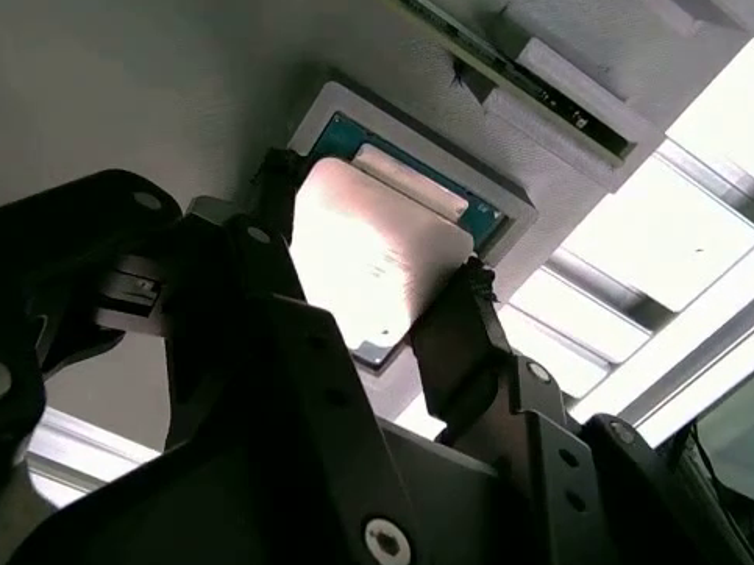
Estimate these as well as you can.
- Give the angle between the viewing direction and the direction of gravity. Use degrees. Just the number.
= 32
